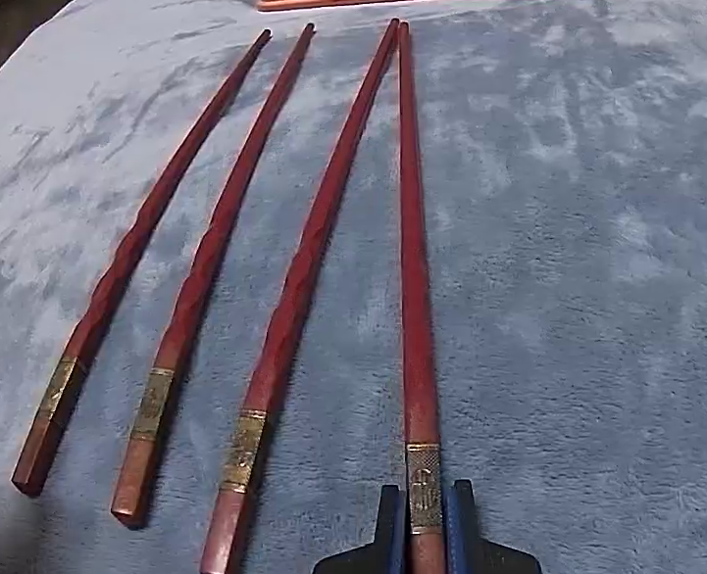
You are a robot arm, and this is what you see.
[INFO] the spot at pixel <524, 301> depth (from camera): 14.7 cm
[INFO] the spot at pixel <598, 332> depth (from camera): 13.7 cm
[INFO] the spot at pixel <509, 150> depth (from camera): 18.7 cm
[INFO] the spot at pixel <69, 160> depth (from camera): 24.6 cm
[INFO] the spot at pixel <631, 111> depth (from camera): 19.1 cm
[INFO] the spot at pixel <367, 536> depth (from camera): 11.6 cm
[INFO] the spot at pixel <223, 389> depth estimate: 14.8 cm
